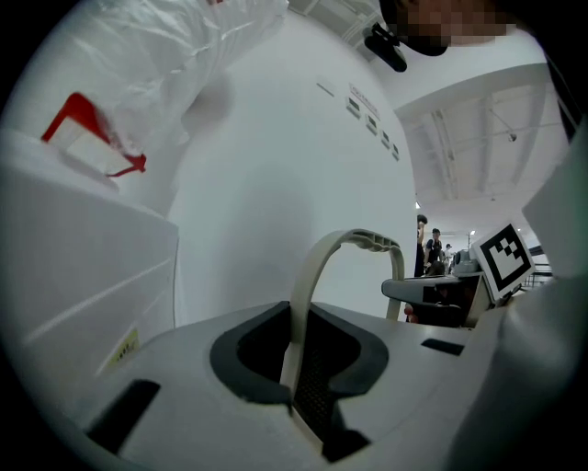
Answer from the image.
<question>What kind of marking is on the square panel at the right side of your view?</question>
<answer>It has a black and white blocky marker pattern, like a fiducial tag.</answer>
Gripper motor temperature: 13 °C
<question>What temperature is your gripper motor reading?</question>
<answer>13 °C</answer>
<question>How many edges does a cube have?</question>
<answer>12 edges</answer>
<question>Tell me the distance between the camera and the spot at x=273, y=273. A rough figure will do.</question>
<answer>10 in</answer>
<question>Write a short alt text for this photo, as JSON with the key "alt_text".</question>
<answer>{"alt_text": "Fisheye view from a gripper camera showing a pale curved handle, a white surface and clear plastic in a bright indoor space"}</answer>
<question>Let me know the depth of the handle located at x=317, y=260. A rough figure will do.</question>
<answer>4 in</answer>
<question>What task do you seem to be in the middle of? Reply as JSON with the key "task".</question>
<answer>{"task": "handling or moving an object with a pale curved handle"}</answer>
